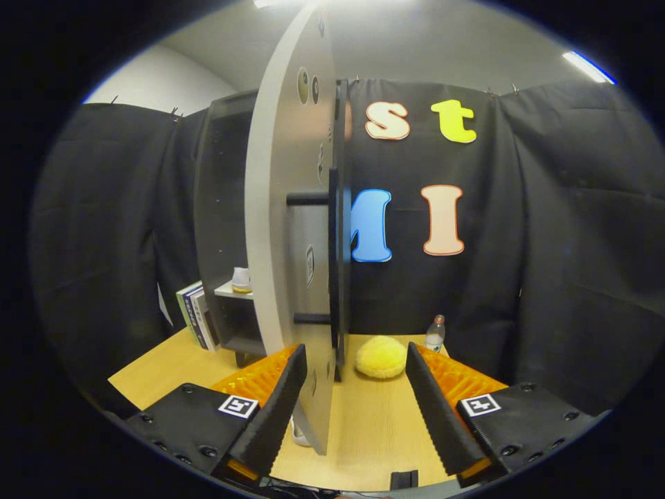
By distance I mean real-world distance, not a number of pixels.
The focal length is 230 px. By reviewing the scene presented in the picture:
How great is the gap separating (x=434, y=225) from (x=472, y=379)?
0.77m

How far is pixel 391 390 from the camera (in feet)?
1.66

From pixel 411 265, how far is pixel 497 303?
42.2cm

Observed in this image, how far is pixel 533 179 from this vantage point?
0.57 m

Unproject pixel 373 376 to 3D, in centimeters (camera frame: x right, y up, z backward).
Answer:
(11.3, -44.0, -57.6)

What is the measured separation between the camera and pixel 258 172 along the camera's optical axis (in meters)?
0.12

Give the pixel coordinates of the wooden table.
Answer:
(375, 429)

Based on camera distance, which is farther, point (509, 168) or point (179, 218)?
point (179, 218)

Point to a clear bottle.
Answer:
(436, 335)

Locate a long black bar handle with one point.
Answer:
(337, 235)

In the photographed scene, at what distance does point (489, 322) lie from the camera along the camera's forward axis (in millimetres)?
749

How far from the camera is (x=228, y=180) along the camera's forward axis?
0.61 meters

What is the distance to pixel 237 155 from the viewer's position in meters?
0.63

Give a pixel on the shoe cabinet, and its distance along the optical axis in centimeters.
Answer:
[222,207], 59.8 centimeters

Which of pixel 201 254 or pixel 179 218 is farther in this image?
pixel 179 218

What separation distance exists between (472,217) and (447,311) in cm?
44.2

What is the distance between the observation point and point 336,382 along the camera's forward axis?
1.840ft

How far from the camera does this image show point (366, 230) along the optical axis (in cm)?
81.2

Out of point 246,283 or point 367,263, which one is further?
point 367,263

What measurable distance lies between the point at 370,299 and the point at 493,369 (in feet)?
2.49

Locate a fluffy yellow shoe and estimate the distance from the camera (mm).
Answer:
[381, 357], 593 mm

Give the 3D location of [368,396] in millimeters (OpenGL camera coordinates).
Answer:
(85, -459, -493)

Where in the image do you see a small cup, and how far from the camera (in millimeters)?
(240, 279), 536 millimeters
